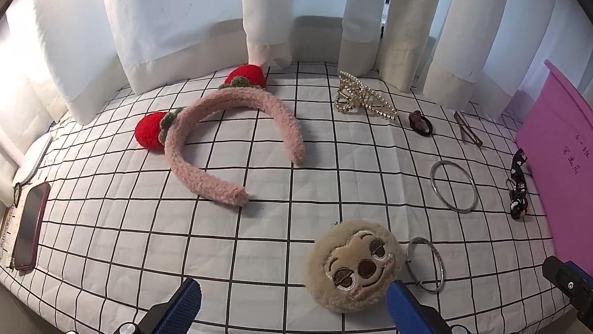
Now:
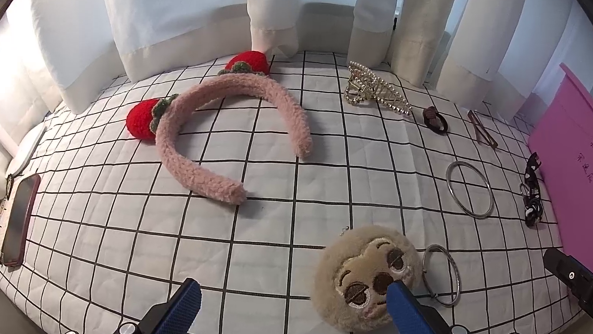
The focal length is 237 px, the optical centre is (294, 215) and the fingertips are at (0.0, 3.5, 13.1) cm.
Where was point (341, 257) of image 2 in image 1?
[329, 247]
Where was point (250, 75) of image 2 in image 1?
[248, 88]
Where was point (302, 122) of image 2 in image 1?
[295, 131]
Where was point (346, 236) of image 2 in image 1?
[334, 229]
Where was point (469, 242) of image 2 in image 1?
[453, 234]
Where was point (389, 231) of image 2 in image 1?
[371, 224]
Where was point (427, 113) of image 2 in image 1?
[412, 117]
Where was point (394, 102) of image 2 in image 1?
[381, 109]
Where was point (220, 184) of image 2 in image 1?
[225, 189]
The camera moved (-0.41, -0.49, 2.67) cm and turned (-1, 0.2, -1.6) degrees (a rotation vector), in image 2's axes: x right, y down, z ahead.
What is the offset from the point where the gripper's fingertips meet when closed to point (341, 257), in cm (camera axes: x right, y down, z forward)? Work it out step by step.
In image 1: (329, 247)
Lens distortion: small
Corrected for the turn = (329, 247) rotated by (1, -0.2, 1.6) degrees = (327, 244)
Parallax in x = 327 − 341 = -14 px
Pixels from centre = 327 − 294 = 33 px
Depth = (focal length × move right − pixels from centre × move ahead) / parallax = (237 × (-0.41) − 33 × 2.67) / (-14) = (-97.17 − 88.11) / (-14) = -185.28 / (-14) = 13.2 cm
Right of the camera = (x − centre x) × depth / focal length = (341 − 294) × 13.2 / 237 = 2.6 cm
Down from the camera = (y − centre y) × depth / focal length = (257 − 215) × 13.2 / 237 = 2.3 cm
From the fingertips = (right, down, depth) − fingertips = (2.6, 2.3, 13.2) − (0.0, 3.5, 13.1) = (2.6, -1.2, 0.1) cm
Would closing now pinch that exact spot? maybe
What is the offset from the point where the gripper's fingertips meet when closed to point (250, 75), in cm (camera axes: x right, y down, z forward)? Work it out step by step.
In image 1: (248, 88)
Lens distortion: too large to triangulate
Depth ≈ 22.7 cm
Right of the camera ≈ -4.8 cm
Down from the camera ≈ -15.6 cm
From the fingertips = (right, down, depth) − fingertips = (-4.8, -15.6, 22.7) − (0.0, 3.5, 13.1) = (-4.8, -19.1, 9.6) cm
Would closing now pinch that exact spot? no
